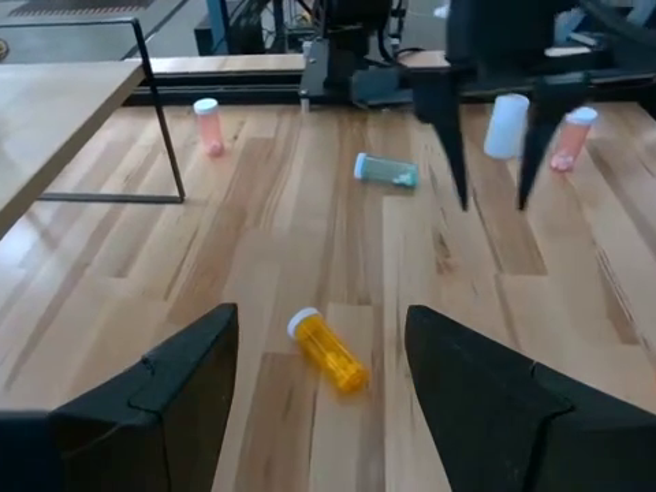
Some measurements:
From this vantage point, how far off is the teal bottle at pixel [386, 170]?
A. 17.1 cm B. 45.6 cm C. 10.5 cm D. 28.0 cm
B.
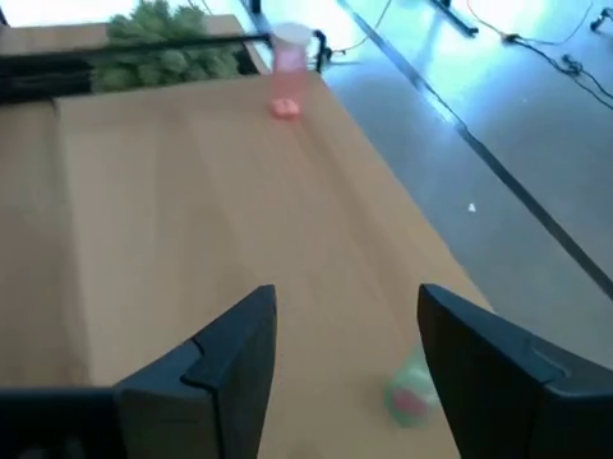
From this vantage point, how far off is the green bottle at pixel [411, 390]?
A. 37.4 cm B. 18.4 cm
B.
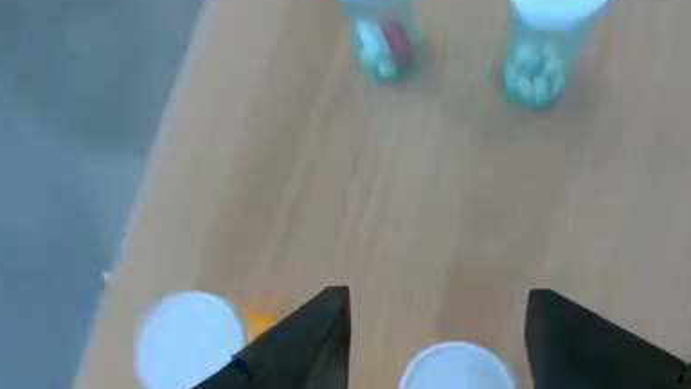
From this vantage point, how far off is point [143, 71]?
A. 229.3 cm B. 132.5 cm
B.
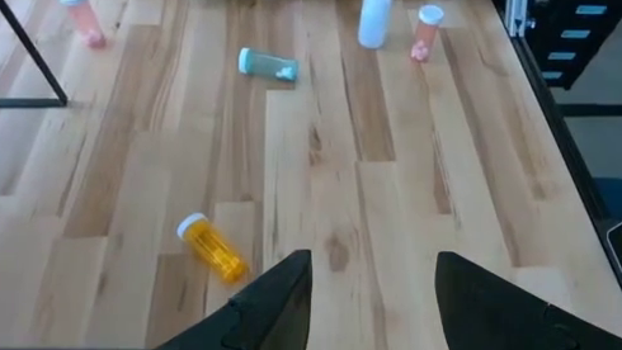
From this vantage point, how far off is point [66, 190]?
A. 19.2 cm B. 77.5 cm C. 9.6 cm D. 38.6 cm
D.
